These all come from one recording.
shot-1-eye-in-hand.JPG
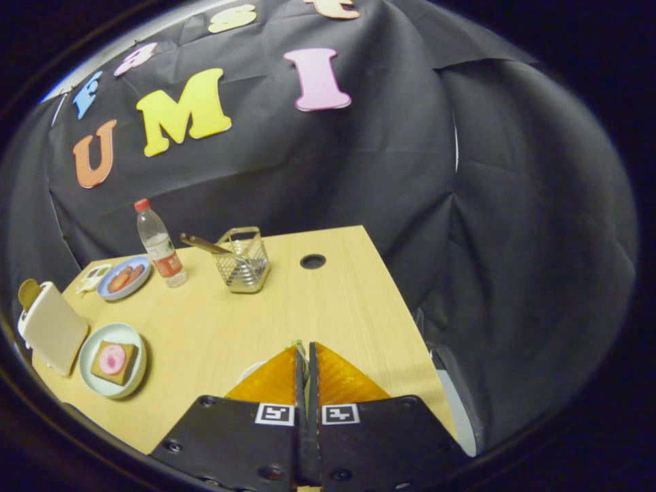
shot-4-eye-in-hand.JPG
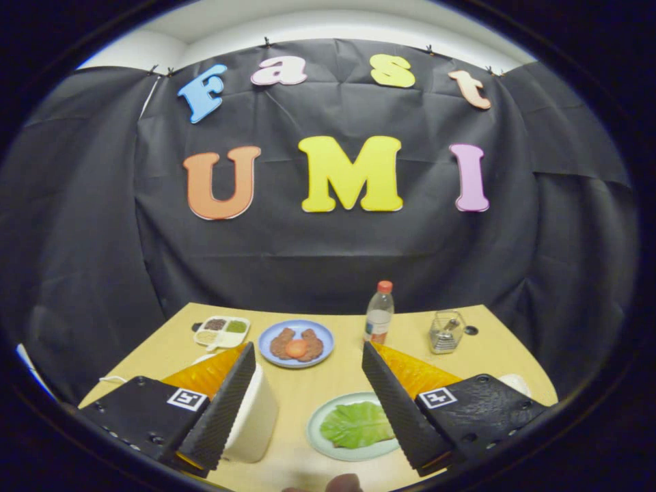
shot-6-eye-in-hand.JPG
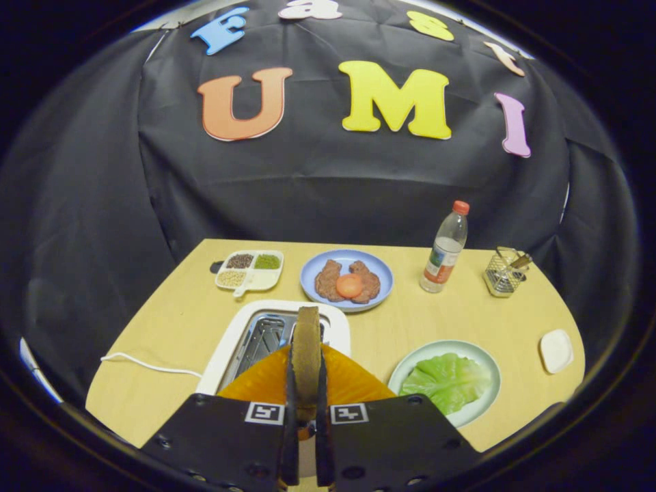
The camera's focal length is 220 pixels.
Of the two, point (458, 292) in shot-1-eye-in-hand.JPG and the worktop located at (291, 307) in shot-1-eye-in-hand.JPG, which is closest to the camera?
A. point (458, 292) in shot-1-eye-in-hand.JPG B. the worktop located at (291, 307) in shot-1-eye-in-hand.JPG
B.
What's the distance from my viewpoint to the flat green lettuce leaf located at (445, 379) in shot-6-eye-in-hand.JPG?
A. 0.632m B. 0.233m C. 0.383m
B.
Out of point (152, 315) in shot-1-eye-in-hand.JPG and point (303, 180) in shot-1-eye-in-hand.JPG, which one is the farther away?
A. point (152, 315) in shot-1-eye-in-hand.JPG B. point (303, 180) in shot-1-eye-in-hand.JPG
B.
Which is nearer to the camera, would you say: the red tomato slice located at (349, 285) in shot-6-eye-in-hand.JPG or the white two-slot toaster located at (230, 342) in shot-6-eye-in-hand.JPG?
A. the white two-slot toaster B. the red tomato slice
A.
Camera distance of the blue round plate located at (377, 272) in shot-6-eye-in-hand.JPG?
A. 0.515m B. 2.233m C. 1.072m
A.
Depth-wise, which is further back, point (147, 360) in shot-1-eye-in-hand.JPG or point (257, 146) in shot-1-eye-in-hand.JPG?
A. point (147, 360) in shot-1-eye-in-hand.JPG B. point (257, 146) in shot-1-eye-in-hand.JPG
B.
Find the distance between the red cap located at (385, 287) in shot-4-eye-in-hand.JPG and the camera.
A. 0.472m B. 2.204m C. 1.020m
A.
